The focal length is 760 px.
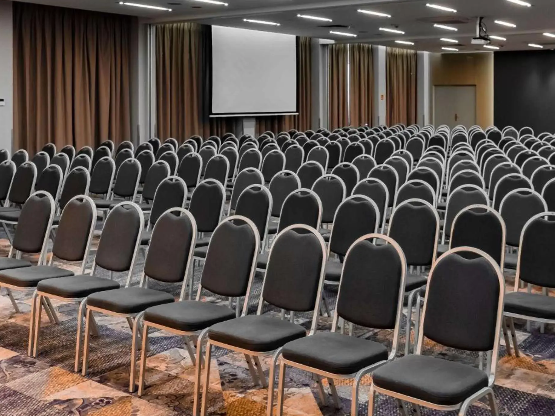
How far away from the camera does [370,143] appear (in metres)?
13.5

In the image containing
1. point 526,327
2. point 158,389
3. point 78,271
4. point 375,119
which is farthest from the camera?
point 375,119

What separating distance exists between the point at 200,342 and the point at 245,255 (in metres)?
0.63

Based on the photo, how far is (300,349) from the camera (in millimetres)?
3625

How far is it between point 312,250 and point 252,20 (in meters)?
13.9

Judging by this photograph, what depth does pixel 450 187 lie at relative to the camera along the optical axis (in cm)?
774

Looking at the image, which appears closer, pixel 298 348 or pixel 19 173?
pixel 298 348

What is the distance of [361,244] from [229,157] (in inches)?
284

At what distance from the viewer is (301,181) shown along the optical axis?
8638mm

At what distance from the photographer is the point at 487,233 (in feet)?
16.5

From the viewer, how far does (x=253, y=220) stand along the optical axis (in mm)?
6412

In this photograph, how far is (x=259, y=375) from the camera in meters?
4.51

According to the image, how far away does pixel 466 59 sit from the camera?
29.6 m

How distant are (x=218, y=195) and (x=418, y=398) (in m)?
3.89

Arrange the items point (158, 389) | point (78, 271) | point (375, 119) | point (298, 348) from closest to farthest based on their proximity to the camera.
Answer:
point (298, 348) < point (158, 389) < point (78, 271) < point (375, 119)

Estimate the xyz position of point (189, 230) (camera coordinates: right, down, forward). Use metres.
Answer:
(-0.56, 0.15, 4.79)

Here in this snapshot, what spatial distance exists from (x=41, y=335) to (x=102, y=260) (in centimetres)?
81

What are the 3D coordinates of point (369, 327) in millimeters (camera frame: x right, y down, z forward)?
(474, 614, 3895)

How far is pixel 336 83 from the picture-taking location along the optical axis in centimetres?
2432

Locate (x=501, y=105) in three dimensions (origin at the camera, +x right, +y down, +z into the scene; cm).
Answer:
(870, -398, 2934)

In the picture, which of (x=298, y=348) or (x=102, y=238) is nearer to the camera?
(x=298, y=348)

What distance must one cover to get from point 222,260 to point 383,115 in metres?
23.0

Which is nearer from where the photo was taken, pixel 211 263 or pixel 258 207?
pixel 211 263
